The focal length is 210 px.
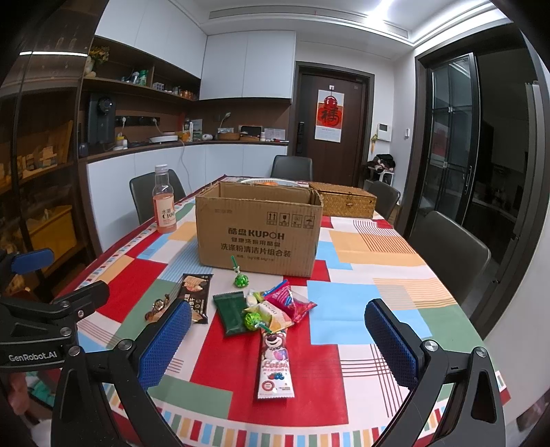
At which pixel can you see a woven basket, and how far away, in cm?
(345,203), 76.6 cm

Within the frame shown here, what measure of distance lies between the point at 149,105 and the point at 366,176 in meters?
2.558

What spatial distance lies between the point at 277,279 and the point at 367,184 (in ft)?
7.685

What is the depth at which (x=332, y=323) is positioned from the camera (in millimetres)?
313

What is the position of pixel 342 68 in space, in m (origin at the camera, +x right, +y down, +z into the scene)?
(0.760, -2.000, 1.849)

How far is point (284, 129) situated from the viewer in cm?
224.6

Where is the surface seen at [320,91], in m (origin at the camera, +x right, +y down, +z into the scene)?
(0.524, -1.823, 2.161)

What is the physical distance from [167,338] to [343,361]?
251mm

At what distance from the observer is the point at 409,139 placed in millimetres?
1709

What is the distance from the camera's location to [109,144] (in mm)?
1082

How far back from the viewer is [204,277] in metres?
0.373

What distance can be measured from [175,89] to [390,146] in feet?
8.597

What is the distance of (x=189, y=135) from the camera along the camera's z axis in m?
1.788

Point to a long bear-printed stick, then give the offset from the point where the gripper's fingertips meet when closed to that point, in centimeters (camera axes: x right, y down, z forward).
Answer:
[275,364], offset (-0.4, 12.0, 9.7)

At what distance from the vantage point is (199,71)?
5.467 feet

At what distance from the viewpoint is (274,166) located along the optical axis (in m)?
1.930

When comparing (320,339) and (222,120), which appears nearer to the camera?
(320,339)

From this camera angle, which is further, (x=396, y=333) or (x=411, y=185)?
(x=411, y=185)

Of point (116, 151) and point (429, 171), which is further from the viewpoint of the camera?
point (429, 171)
